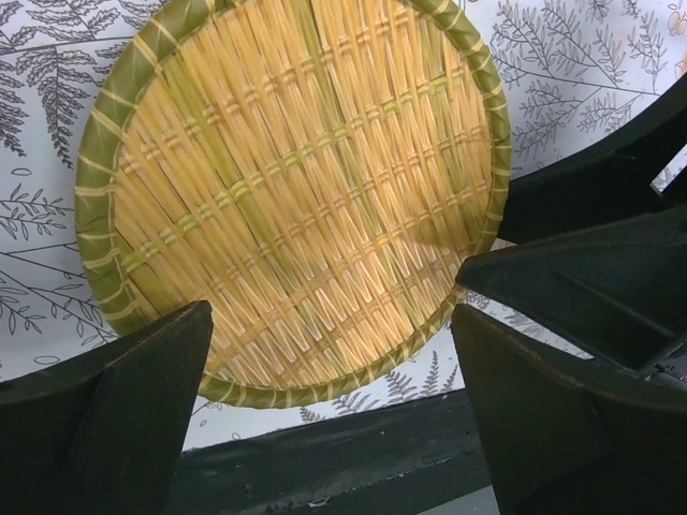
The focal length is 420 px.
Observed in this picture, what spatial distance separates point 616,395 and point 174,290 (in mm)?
135

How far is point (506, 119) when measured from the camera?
7.12 inches

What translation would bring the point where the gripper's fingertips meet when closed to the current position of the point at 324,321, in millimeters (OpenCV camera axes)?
(-3, 9, 44)

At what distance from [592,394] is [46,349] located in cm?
17.5

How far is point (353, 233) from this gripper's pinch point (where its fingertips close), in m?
0.048

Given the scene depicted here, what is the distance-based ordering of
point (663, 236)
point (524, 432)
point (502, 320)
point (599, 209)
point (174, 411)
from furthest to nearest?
point (502, 320) > point (599, 209) > point (663, 236) > point (174, 411) > point (524, 432)

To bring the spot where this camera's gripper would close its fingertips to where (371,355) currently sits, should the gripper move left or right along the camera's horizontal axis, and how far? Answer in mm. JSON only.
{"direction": "right", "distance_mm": 20}

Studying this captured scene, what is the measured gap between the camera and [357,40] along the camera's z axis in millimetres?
146

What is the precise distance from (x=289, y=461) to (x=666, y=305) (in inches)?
7.89

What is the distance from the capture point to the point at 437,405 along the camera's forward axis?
28.6 centimetres

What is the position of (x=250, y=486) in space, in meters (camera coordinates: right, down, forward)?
(-0.048, 0.127, 0.236)

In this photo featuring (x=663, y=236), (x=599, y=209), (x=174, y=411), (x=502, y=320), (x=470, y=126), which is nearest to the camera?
(x=174, y=411)

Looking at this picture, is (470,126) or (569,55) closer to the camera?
(470,126)

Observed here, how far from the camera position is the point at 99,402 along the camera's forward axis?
79mm

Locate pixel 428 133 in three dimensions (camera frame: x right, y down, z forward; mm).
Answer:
(40, -54, 178)

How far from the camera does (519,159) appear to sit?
0.227 meters

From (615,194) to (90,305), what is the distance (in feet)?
0.760

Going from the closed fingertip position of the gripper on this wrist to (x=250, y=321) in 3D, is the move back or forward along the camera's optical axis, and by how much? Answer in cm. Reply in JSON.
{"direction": "forward", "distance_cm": 2.6}

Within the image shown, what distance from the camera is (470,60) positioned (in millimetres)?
163

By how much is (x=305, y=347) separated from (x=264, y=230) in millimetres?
59

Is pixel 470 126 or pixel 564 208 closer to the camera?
pixel 470 126

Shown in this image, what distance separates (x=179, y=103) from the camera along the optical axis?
12.8cm

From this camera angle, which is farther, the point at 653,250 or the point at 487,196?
the point at 487,196

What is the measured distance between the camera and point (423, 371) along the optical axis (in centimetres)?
26.4

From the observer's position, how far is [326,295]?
0.624 ft

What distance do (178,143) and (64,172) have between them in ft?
0.130

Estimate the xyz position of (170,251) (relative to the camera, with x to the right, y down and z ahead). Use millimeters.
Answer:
(-58, -3, 147)
